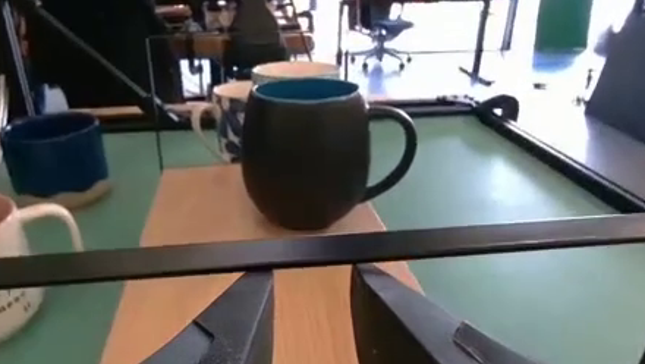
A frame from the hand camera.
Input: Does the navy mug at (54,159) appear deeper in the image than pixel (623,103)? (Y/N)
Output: N
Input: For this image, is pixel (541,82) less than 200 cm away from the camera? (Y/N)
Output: N
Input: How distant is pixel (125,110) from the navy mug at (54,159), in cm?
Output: It's about 37.6 cm.
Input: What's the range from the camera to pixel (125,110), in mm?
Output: The camera is 901 mm from pixel (125,110).
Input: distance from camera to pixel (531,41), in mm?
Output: Depth: 4625 mm.
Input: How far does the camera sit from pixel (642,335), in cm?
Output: 36.3 cm or so.
